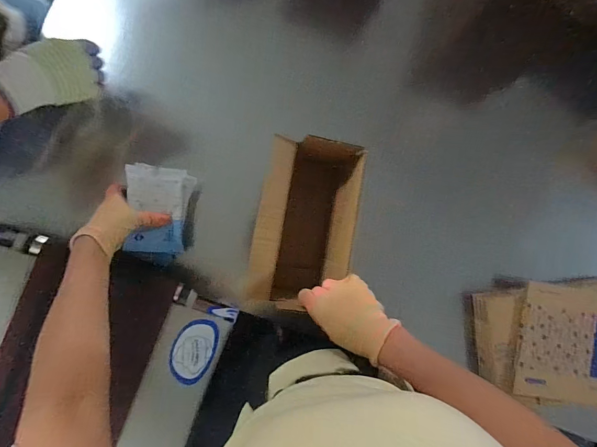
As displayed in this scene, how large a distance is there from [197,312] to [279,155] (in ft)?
0.90

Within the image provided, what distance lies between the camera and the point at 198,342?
536 millimetres

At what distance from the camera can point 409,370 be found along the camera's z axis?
41.5 cm

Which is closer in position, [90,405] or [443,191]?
[90,405]

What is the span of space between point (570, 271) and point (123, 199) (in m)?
0.97

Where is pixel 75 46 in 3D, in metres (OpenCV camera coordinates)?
(-0.304, -0.241, 0.472)

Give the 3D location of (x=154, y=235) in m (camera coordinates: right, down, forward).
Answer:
(-0.225, 0.018, 0.541)

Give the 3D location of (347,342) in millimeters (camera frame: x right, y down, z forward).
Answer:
(62, 150, 433)

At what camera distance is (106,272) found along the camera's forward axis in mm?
442

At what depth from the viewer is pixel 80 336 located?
0.37 meters

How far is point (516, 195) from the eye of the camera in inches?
33.47

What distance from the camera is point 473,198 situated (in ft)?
2.91

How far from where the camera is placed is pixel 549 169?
0.81 m

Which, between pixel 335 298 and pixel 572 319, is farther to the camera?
pixel 572 319

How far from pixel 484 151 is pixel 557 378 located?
1.722 feet

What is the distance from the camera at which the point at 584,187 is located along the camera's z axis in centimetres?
76.6

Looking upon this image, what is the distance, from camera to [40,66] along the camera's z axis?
441 millimetres

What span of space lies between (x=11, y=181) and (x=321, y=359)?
0.59 m

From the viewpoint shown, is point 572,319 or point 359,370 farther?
point 572,319

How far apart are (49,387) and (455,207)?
892 mm

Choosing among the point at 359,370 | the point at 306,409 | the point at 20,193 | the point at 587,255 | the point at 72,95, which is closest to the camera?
the point at 306,409

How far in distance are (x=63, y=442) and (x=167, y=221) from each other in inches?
12.35

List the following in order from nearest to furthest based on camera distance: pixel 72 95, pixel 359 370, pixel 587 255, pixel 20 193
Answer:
pixel 359 370 → pixel 72 95 → pixel 20 193 → pixel 587 255
